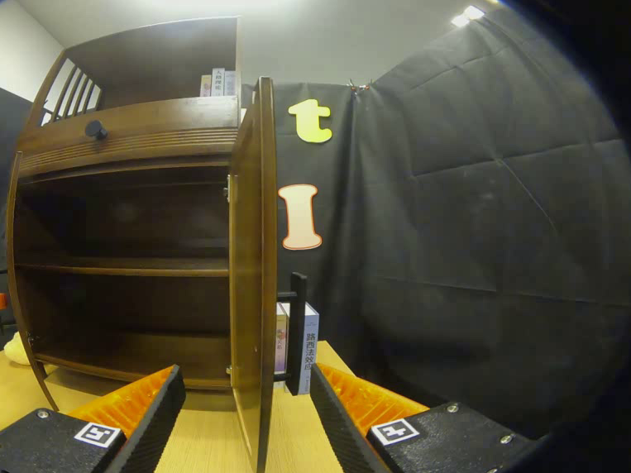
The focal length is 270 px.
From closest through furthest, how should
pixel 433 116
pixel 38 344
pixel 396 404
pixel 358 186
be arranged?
pixel 396 404, pixel 38 344, pixel 433 116, pixel 358 186

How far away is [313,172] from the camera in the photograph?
1.278 m

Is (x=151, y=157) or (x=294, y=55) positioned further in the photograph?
(x=294, y=55)

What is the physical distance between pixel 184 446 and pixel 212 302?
506mm

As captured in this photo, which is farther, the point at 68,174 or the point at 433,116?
the point at 433,116

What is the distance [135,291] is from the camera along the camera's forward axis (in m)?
0.684

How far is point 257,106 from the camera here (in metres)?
0.195

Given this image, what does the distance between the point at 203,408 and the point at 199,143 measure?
64.4cm

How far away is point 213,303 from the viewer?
2.434 ft

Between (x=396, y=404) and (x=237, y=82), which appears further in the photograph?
(x=237, y=82)

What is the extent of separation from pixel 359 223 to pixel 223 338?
77.0 centimetres

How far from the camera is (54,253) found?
0.472 m

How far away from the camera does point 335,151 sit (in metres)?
1.295

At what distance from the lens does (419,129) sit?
0.871 metres

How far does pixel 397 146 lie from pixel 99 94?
4.049ft

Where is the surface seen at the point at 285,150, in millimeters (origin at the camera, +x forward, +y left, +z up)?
(1284, 132, 499)

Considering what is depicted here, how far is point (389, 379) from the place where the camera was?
0.793 meters

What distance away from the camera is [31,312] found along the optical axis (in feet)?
1.092

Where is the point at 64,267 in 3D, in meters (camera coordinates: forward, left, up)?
(0.350, 0.496, -0.066)

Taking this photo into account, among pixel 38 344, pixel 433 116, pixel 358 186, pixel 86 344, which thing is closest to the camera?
pixel 38 344

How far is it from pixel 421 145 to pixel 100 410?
41.15 inches

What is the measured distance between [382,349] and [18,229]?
119.8 centimetres

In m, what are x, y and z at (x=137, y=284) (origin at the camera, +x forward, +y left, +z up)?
(0.686, 0.554, -0.174)
